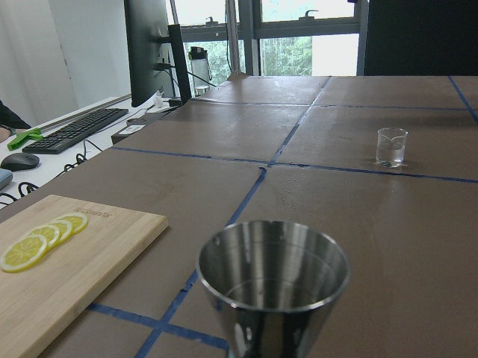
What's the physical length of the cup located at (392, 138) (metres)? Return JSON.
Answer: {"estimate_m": 0.072}
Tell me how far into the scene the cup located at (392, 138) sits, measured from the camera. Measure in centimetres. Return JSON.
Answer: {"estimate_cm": 60.9}
